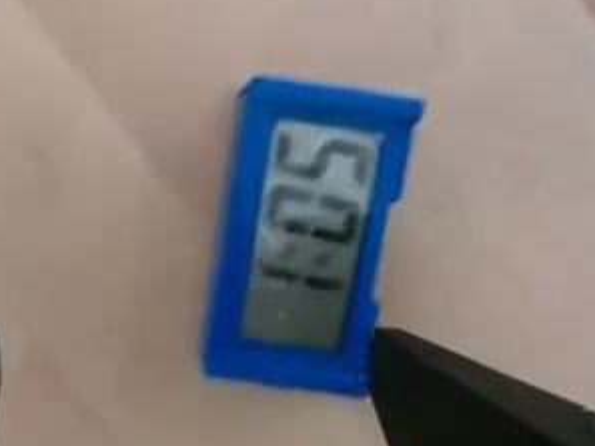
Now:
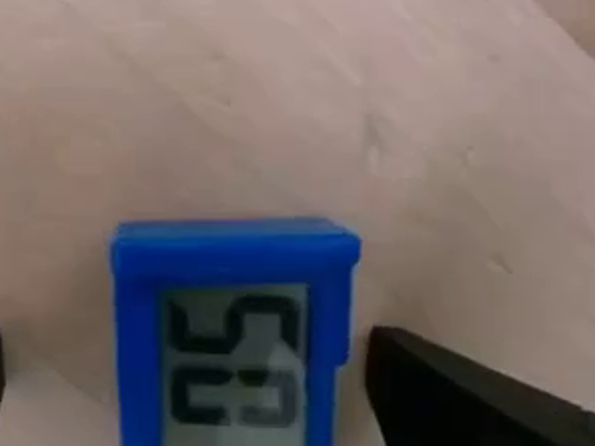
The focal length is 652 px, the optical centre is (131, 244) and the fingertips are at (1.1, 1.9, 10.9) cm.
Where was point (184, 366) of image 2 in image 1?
[279, 185]
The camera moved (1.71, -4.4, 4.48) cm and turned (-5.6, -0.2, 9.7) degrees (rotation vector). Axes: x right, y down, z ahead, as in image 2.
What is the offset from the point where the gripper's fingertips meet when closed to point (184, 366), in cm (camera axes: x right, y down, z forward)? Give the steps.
Same point in image 1: (279, 185)
Lens distortion: small
With the camera's turn undone = (279, 185) rotated by (5.6, 0.2, -9.7) degrees = (266, 95)
Disparity in y = 95 - 366 = -271 px
Pixels from centre = 95 - 244 = -149 px
Depth = (focal length * move down - pixels from centre * move ahead) / disparity = (652 * (-4.4) - (-149) * 4.48) / (-271) = (-2868.8 - (-667.52)) / (-271) = -2201.28 / (-271) = 8.1 cm
Right of the camera = (x - centre x) * depth / focal length = (184 - 131) * 8.1 / 652 = 0.7 cm
Down from the camera = (y - centre y) * depth / focal length = (366 - 244) * 8.1 / 652 = 1.5 cm
From the fingertips = (right, down, depth) - fingertips = (0.7, 1.5, 8.1) - (1.1, 1.9, 10.9) = (-0.4, -0.4, -2.8) cm
Is that point where the fingertips would close? maybe
